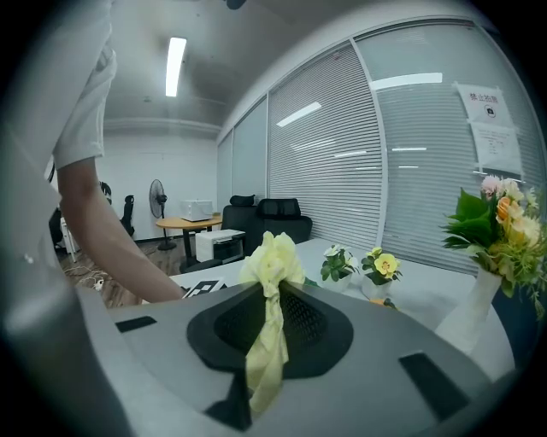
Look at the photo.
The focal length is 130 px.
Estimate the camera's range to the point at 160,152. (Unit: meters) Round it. 2.31 m
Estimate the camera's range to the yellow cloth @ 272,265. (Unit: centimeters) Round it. 11 cm
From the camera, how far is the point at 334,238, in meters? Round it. 0.85 m
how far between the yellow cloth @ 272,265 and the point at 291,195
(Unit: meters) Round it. 1.09 m
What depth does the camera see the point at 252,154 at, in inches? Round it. 65 in
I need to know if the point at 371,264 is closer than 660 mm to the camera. Yes
